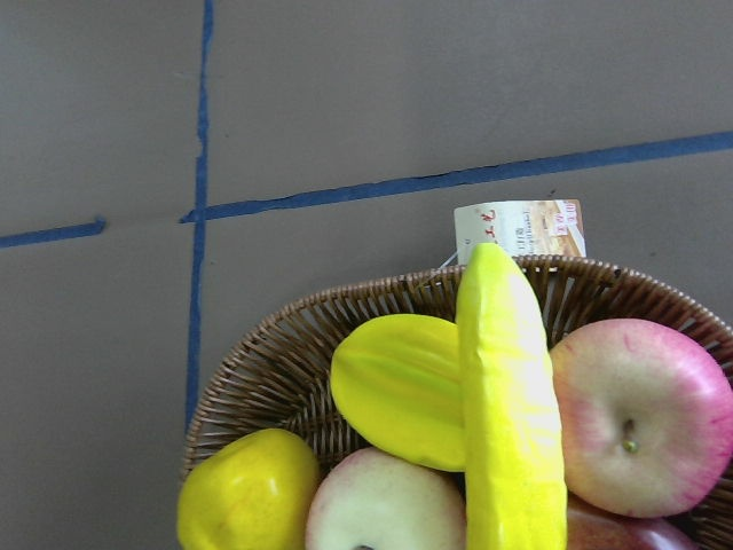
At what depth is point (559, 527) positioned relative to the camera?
7.87 inches

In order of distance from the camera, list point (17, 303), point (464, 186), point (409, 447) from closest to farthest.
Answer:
point (409, 447), point (464, 186), point (17, 303)

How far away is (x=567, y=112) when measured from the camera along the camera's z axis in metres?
0.32

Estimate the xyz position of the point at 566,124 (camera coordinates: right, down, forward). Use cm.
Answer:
(12.0, -9.0, 32.1)

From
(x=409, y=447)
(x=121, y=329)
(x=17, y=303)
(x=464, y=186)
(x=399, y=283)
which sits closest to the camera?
(x=409, y=447)

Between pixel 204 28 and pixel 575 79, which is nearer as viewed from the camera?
pixel 575 79

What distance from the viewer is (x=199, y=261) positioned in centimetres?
38.2

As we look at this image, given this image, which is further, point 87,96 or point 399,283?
point 87,96

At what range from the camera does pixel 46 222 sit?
0.43m

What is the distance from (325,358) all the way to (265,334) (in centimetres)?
4.1

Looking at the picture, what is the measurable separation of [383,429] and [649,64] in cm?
26.0

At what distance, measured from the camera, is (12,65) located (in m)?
0.48

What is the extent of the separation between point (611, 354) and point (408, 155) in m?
0.19

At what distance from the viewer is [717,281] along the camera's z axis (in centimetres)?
28.3

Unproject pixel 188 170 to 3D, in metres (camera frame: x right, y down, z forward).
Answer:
(-0.135, -0.078, 0.399)

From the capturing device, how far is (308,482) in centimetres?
27.2

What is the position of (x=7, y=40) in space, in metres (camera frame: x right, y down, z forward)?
(-0.334, -0.215, 0.487)

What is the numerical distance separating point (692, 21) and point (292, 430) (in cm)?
34.2

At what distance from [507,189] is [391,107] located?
0.10 meters

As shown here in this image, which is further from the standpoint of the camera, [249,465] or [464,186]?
[464,186]

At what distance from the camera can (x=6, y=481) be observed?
1.322 feet

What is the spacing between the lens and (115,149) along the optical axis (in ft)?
1.39

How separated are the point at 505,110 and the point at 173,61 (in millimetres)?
266
